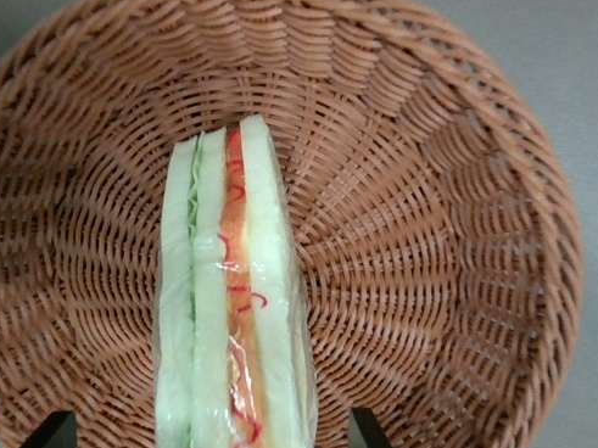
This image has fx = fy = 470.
Q1. Could you estimate how far the basket at column 434, row 174 is from the camera? Roughly is fine. Write numbers in words.
A1. Twenty-four centimetres.

Q2. Depth estimate for the surface at column 100, row 365, please. Roughly is fine. Write numbers in words.
A2. Twenty-seven centimetres.

Q3. Depth to the surface at column 207, row 258, please. Roughly is fine. Write numbers in words.
A3. Eighteen centimetres.

Q4. How far does the surface at column 325, row 359 lie from the point of view of this shot? Roughly is fine. Write numbers in words.
A4. Twenty-six centimetres.

Q5. farther from camera: the surface at column 116, row 74 or the surface at column 431, row 230?
A5. The surface at column 431, row 230.

